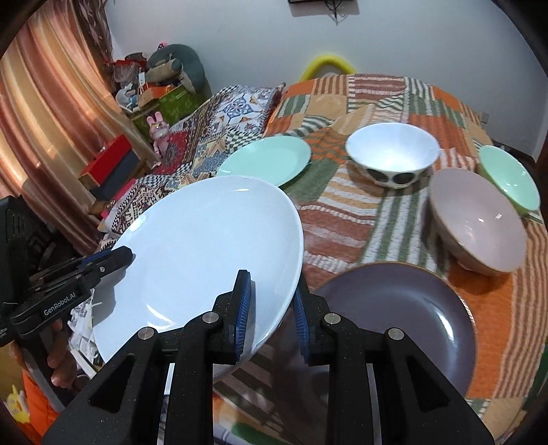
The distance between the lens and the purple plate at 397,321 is 15.0 centimetres.
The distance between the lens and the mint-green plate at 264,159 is 39.7 centimetres.
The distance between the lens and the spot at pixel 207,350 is 6.2 centimetres.
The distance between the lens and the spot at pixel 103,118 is 103.0 centimetres.
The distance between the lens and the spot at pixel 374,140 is 29.6 centimetres.
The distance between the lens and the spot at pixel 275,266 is 12.1 centimetres.
